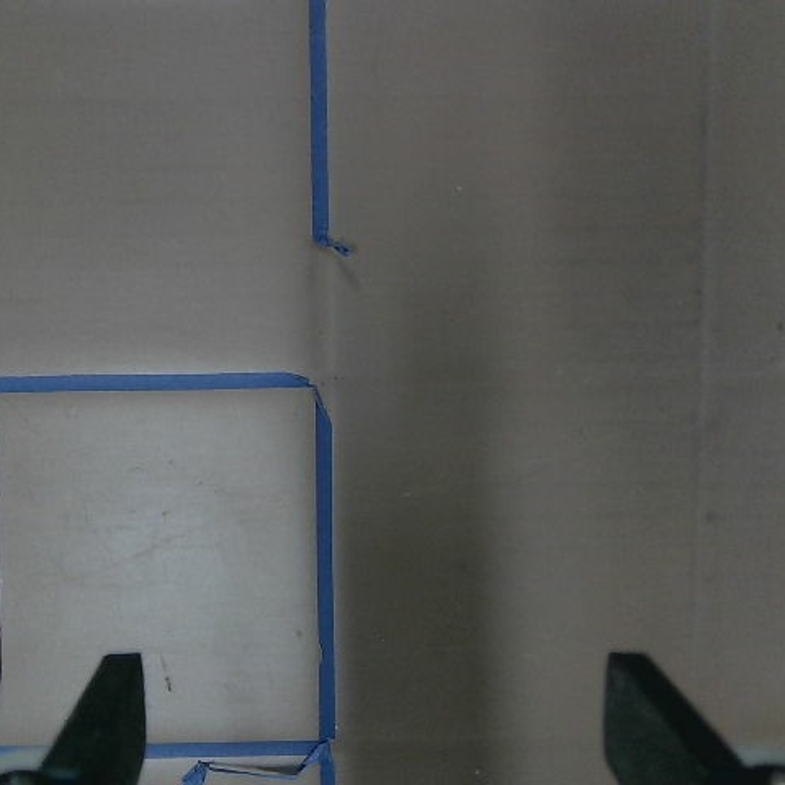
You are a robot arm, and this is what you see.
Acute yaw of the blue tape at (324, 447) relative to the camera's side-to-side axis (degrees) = 90
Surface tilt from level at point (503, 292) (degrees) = 0
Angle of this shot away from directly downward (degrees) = 7
